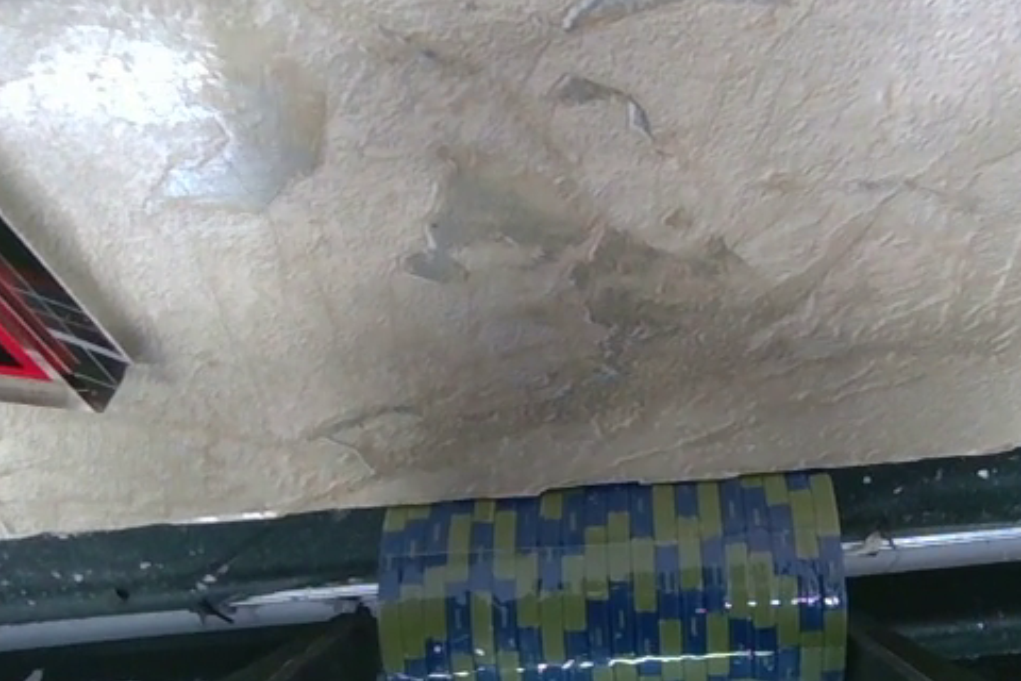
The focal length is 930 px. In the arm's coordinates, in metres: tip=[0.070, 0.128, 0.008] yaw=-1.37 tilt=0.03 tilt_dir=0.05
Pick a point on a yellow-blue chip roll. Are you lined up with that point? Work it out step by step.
Yellow-blue chip roll: at (594, 599)
Spot straight below the gripper: (599, 626)
Offset right in the image ≈ -0.001 m
Offset up in the image ≈ 0.017 m
Image right, in the arm's axes = (cos(yaw), sin(yaw)) = (cos(-1.37), sin(-1.37)) = (0.199, -0.980)
Image up, in the arm's axes = (-sin(yaw), cos(yaw)) = (0.980, 0.199)
Move = offset right · image right + offset up · image up = -0.001 · (0.199, -0.980) + 0.017 · (0.980, 0.199) = (0.016, 0.004) m
Target = tip + move = (0.070, 0.128) + (0.016, 0.004) = (0.086, 0.132) m
Distance to move = √(0.016² + 0.004²) = 0.016 m
Lined up (within 0.02 m)? 0.016 < 0.02, so yes
